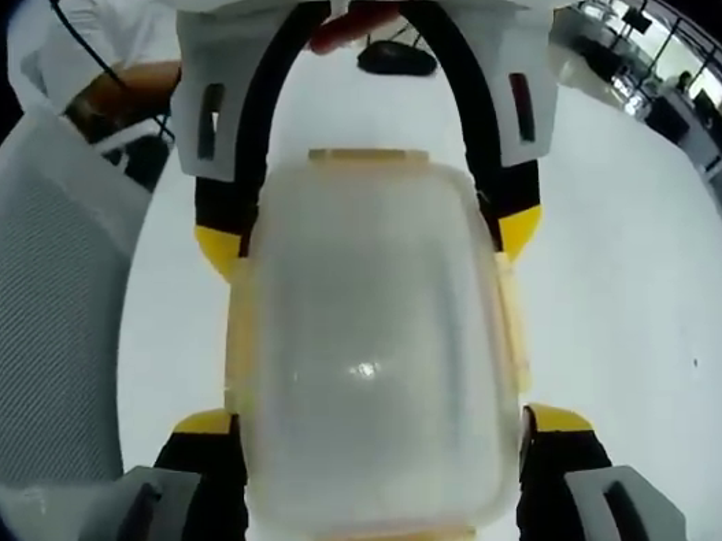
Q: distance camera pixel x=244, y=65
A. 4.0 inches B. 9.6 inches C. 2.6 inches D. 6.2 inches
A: C. 2.6 inches
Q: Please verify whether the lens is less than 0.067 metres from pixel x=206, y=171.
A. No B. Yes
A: A. No
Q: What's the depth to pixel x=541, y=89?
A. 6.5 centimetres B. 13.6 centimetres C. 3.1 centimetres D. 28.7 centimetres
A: A. 6.5 centimetres
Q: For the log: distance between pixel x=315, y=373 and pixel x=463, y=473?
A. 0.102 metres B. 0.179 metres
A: A. 0.102 metres
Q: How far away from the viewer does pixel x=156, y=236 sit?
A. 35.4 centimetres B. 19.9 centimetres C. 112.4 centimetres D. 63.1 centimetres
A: B. 19.9 centimetres
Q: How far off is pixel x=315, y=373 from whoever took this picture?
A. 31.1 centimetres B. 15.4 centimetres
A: B. 15.4 centimetres
